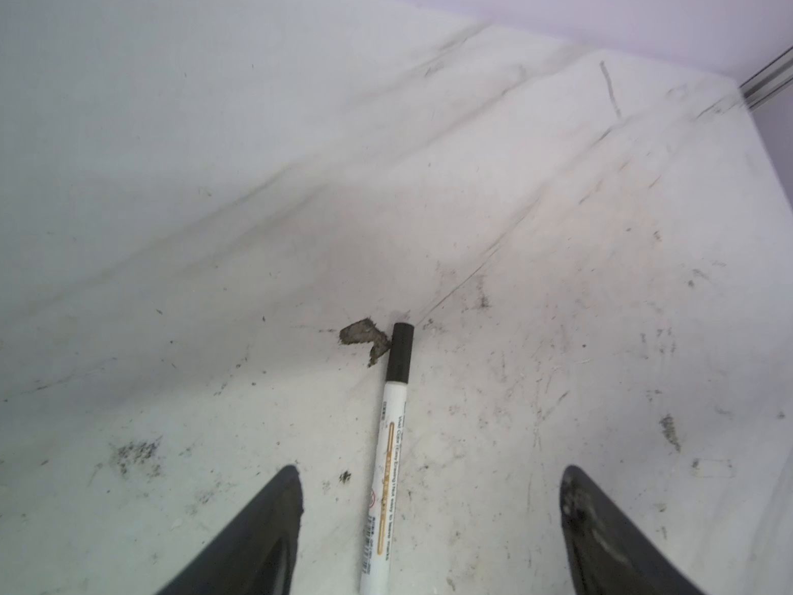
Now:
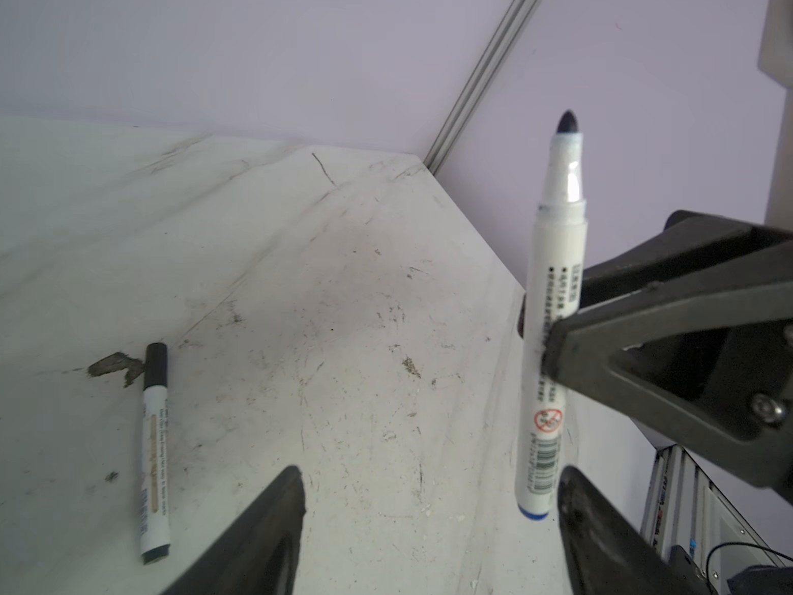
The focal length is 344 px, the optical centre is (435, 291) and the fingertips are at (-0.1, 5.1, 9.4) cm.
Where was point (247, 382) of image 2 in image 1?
[483, 396]
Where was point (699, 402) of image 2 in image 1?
out of view
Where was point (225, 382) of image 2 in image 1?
[461, 389]
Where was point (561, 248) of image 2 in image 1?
out of view
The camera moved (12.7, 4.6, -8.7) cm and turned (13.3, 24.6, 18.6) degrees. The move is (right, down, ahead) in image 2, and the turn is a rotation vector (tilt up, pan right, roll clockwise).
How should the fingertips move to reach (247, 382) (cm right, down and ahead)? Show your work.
Match in image 1: (483, 396)
Lens distortion: small
Without the rotation = (483, 396) rotated by (-13.3, -24.6, -18.6) degrees = (381, 495)
Shift in x = 381 - 247 = 134 px
Pixels from centre = 381 - 435 = -54 px
Depth = (focal length × move right - pixels from centre × move ahead) / shift = (344 × 12.7 - (-54) × (-8.7)) / 134 = (4368.8 - 469.8) / 134 = 3899 / 134 = 29.1 cm
Right of the camera ≈ -15.8 cm
Down from the camera ≈ 7.2 cm
From the fingertips = (right, down, depth) - fingertips = (-15.8, 7.2, 29.1) - (-0.1, 5.1, 9.4) = (-15.7, 2.1, 19.7) cm
Between the fingers? no
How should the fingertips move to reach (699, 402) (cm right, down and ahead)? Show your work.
Match in image 1: out of view, so can't triangulate
Depth by eye ≈ 11.2 cm
Right of the camera ≈ 8.6 cm
Down from the camera ≈ 3.4 cm
From the fingertips = (right, down, depth) - fingertips = (8.6, 3.4, 11.2) - (-0.1, 5.1, 9.4) = (8.7, -1.7, 1.8) cm
Between the fingers? no
